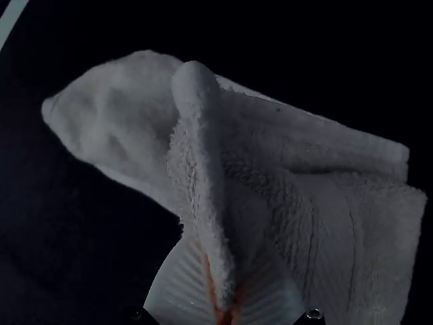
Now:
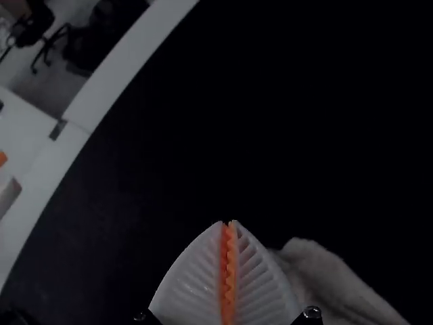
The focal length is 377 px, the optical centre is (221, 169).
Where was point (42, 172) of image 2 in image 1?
out of view
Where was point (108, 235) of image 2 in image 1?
[10, 124]
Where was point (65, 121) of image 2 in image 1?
out of view
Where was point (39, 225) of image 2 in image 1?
out of view
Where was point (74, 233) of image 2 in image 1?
out of view
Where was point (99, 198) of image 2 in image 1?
[3, 101]
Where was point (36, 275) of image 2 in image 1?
out of view
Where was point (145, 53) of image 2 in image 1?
out of view
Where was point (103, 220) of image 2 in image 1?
[6, 115]
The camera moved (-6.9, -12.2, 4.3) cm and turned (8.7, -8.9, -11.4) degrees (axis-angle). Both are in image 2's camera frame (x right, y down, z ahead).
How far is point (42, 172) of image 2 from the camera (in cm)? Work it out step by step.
Same point in image 1: out of view, so can't triangulate
Estimated depth ≈ 62.3 cm
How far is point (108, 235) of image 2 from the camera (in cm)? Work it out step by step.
Same point in image 1: (10, 124)
Lens distortion: too large to triangulate
Estimated depth ≈ 43.2 cm
